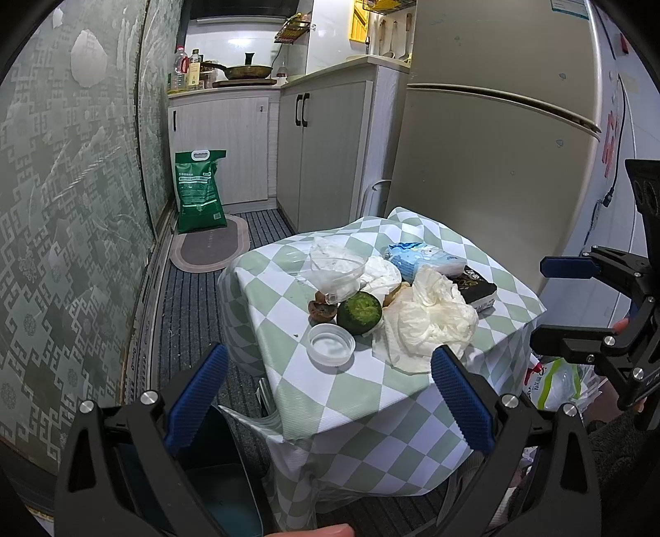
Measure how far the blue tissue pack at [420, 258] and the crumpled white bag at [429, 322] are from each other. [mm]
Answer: Straight line: 72 mm.
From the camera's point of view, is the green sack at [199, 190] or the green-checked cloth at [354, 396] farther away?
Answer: That would be the green sack.
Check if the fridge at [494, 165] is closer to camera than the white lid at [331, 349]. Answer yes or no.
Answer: No.
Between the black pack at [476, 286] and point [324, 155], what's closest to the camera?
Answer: Should be the black pack at [476, 286].
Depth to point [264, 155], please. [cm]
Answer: About 123.1 cm from the camera.
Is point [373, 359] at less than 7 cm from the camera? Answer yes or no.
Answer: No.
